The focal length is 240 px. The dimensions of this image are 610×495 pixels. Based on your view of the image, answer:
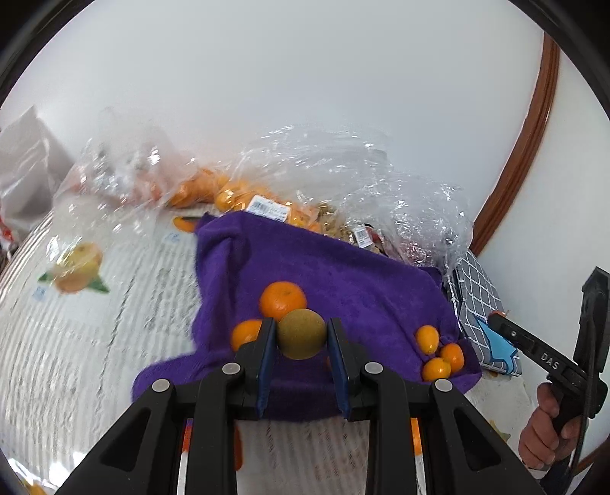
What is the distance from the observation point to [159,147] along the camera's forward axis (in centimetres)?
21.9

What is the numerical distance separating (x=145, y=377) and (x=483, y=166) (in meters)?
0.795

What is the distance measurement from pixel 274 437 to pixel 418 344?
202mm

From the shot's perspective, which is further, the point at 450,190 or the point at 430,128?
the point at 430,128

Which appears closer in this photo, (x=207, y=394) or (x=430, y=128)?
(x=207, y=394)

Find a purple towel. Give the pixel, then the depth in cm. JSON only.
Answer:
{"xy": [336, 273], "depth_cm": 31.4}

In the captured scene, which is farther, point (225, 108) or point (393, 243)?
point (393, 243)

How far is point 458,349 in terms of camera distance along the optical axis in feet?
0.773

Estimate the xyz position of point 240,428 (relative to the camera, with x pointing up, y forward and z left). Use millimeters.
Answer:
(-115, 130, 42)

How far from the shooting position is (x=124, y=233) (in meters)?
0.209

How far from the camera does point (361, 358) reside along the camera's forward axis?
85 millimetres

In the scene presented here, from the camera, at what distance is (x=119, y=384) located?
0.359ft

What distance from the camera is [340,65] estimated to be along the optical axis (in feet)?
0.970

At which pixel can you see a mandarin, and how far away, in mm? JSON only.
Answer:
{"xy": [283, 300], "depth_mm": 199}

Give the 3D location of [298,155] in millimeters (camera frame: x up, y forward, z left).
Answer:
(177, 355, 4)

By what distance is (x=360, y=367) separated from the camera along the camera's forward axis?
0.260ft

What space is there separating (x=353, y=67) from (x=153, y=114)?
359mm

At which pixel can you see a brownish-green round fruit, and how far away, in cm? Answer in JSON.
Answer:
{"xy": [301, 334], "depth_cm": 10.7}

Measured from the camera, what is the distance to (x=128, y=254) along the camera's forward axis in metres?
0.195

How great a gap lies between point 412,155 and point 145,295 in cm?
53.4
